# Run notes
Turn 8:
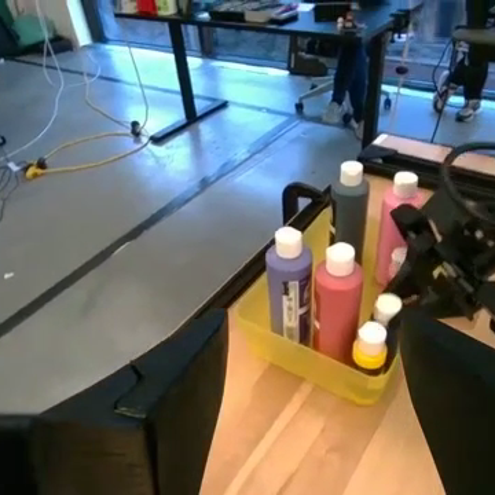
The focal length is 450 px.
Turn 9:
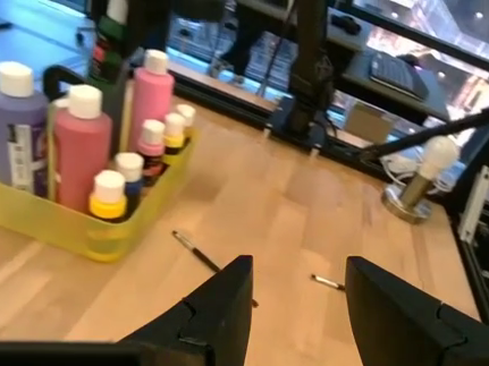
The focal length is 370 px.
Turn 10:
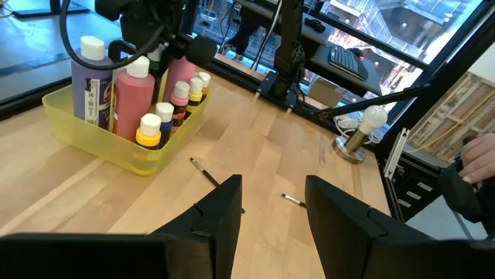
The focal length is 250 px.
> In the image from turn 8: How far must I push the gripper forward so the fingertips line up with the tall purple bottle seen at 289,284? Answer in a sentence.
The axial distance from the jaws to the tall purple bottle seen at 289,284 is 32.6 cm.
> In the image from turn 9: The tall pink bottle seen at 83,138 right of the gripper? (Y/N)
N
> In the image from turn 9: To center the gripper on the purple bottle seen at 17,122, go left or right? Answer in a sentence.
The purple bottle seen at 17,122 is positioned to the gripper's left.
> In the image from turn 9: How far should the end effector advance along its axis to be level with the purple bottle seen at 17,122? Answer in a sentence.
The remaining forward travel before the fingers are even with the purple bottle seen at 17,122 is 24.1 cm.
